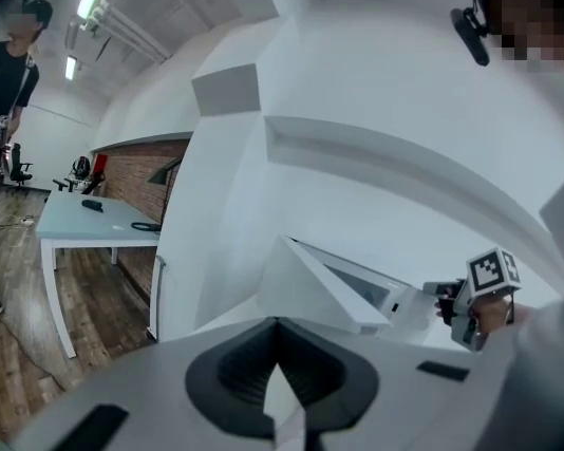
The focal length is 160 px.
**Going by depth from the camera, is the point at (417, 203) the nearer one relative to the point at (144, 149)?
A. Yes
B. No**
A. Yes

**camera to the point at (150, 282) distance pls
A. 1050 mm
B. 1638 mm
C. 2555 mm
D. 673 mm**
A. 1050 mm

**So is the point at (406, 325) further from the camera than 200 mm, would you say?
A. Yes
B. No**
A. Yes

